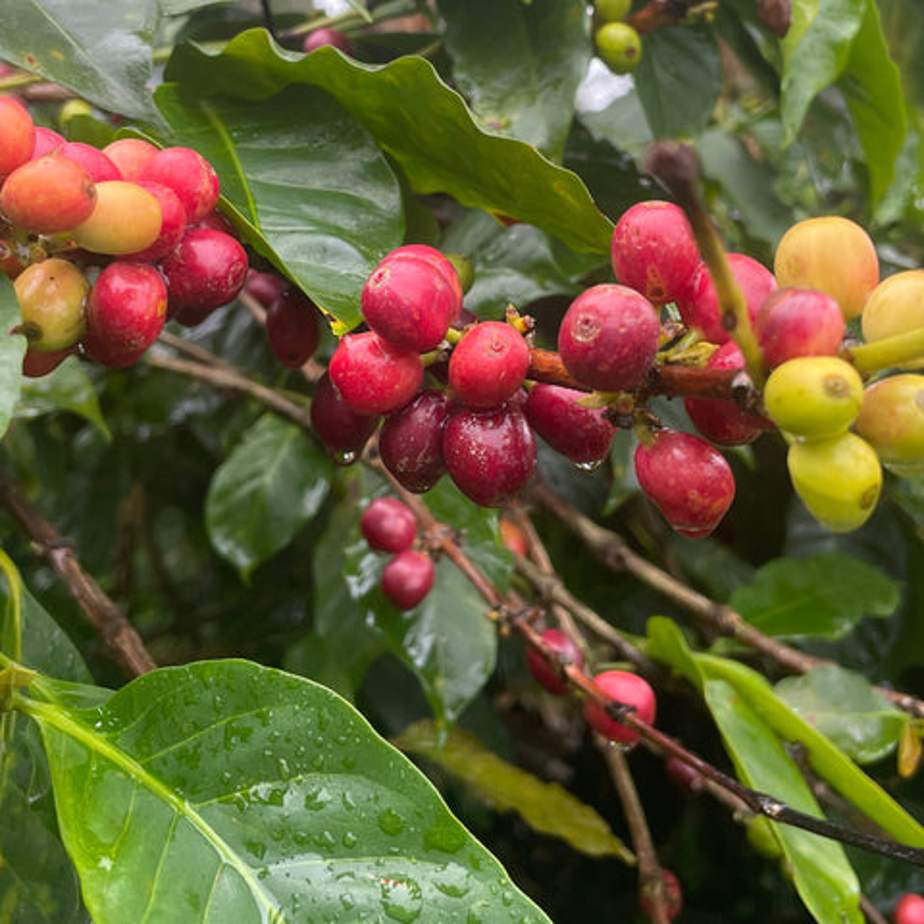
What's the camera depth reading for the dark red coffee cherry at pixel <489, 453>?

217mm

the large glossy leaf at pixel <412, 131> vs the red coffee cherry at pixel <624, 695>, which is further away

the red coffee cherry

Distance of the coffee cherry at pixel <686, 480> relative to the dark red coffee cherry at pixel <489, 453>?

29mm

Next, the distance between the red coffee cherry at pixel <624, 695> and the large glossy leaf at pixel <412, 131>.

126mm

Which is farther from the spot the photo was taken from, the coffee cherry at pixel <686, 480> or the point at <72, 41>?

the point at <72, 41>

